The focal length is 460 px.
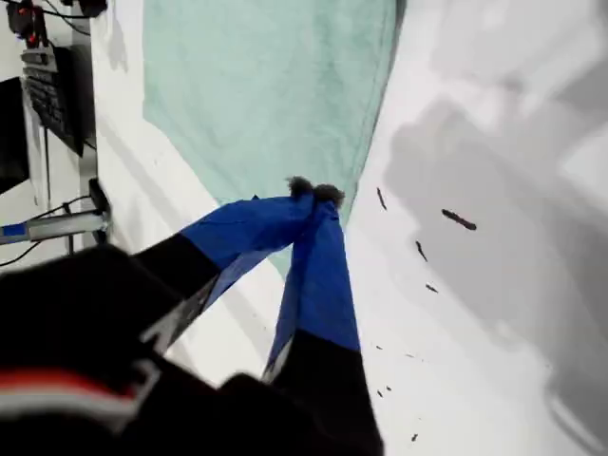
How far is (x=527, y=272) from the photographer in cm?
16.3

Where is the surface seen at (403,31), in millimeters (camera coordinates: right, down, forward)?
(39, -76, 181)

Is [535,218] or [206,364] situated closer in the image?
[535,218]

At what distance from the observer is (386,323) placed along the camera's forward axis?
0.226 metres

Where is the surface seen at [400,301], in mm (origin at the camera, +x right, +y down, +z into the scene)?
(46, 34, 215)

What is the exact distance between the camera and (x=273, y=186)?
28.7 cm

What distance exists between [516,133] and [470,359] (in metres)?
0.092

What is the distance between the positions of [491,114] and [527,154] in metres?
0.018

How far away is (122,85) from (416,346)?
0.403 metres

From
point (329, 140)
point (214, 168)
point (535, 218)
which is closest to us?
point (535, 218)

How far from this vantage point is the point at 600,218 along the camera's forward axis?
140 millimetres

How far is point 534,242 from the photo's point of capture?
15.8cm

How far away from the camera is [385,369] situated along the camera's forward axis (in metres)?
0.235

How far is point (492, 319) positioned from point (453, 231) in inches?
1.43

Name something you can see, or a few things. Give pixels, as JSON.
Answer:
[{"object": "t-shirt", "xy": [265, 86]}, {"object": "keyboard", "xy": [48, 90]}]

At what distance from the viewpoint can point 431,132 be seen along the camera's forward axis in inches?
7.10

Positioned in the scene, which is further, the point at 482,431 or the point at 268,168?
the point at 268,168

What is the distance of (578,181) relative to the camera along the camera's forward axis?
14.3 cm
